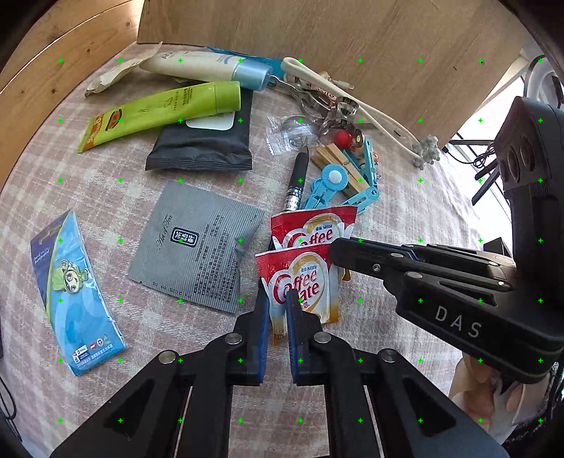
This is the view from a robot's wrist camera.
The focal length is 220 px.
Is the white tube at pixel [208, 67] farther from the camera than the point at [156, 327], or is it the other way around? the white tube at pixel [208, 67]
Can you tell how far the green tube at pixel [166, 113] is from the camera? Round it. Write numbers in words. five inches
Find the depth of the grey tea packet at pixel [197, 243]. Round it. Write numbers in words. five inches
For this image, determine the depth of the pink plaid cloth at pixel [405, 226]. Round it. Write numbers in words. eight inches
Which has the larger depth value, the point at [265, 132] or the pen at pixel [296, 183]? the point at [265, 132]
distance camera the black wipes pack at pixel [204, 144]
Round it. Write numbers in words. six inches
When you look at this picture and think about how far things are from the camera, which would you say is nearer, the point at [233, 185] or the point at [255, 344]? the point at [255, 344]
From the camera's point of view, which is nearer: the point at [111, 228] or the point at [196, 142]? the point at [111, 228]
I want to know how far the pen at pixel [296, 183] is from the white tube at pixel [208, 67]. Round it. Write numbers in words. six inches
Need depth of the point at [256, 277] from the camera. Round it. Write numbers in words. six inches
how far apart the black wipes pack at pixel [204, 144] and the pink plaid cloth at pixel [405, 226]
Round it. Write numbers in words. eight inches
